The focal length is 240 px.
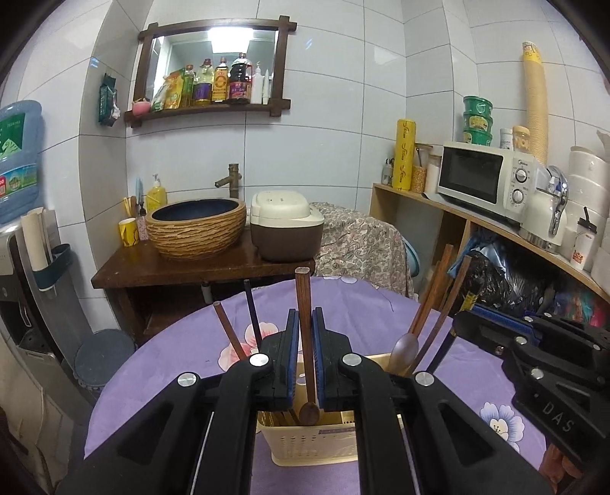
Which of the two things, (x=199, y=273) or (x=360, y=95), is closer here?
(x=199, y=273)

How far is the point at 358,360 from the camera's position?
0.076m

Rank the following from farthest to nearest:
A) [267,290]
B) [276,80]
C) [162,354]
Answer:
[276,80]
[267,290]
[162,354]

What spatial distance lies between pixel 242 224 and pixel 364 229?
16.45 inches

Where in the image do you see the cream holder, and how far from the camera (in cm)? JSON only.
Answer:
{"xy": [305, 446], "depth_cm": 16.2}

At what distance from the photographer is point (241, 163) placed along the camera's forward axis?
98.9cm

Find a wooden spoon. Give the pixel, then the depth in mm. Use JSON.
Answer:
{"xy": [305, 342], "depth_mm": 119}

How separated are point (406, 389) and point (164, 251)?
2.569ft

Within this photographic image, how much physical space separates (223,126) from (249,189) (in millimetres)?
331

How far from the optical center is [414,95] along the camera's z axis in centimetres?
98.5

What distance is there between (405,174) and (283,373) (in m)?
1.146

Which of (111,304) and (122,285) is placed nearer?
(122,285)

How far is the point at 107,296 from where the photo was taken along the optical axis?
2.072ft

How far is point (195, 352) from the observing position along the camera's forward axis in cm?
36.3

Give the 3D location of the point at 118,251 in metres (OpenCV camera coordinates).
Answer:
(-0.762, -0.015, 0.731)

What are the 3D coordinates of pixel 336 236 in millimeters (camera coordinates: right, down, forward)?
(110, -68, 822)

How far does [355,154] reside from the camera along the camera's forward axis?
1129 millimetres

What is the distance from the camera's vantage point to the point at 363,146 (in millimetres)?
1125

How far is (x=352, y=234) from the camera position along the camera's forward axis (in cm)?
78.3
